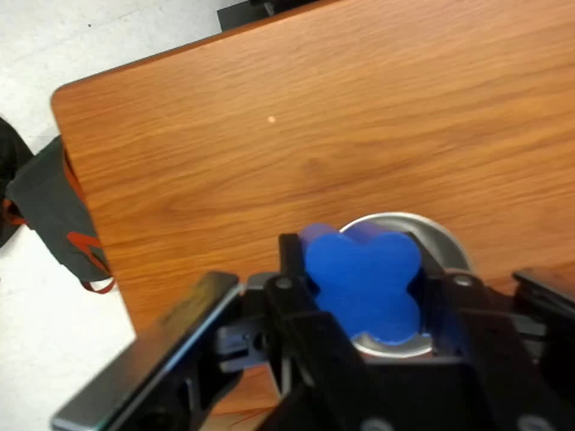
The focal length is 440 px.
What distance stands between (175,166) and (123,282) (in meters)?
0.13

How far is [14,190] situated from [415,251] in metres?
1.20

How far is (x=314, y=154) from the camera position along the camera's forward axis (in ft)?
1.21

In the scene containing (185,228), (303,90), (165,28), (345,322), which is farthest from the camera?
(165,28)

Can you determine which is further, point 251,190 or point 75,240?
point 75,240

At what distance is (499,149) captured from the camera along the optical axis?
0.36 meters

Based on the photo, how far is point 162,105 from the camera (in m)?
0.37

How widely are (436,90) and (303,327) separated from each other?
0.999ft

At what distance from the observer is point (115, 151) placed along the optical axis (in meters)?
0.39

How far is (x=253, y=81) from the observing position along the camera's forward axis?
14.19 inches

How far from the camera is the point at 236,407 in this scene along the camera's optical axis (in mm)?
441

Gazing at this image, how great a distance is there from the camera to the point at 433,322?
134 millimetres

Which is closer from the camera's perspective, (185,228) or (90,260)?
(185,228)

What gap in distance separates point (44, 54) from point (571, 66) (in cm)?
115.4

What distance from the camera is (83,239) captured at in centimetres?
110.1

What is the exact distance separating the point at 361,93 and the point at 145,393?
316 mm

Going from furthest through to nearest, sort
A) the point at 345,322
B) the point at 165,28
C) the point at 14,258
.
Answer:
the point at 14,258 → the point at 165,28 → the point at 345,322

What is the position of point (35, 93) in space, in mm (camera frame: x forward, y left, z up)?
(1114, 652, 315)

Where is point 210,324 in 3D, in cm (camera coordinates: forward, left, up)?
(10.6, 1.9, -2.6)

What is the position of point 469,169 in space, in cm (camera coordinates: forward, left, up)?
(36.3, -14.8, 3.8)

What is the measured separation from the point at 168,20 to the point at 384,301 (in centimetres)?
110.0

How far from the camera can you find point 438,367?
96mm

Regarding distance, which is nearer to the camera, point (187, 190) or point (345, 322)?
point (345, 322)
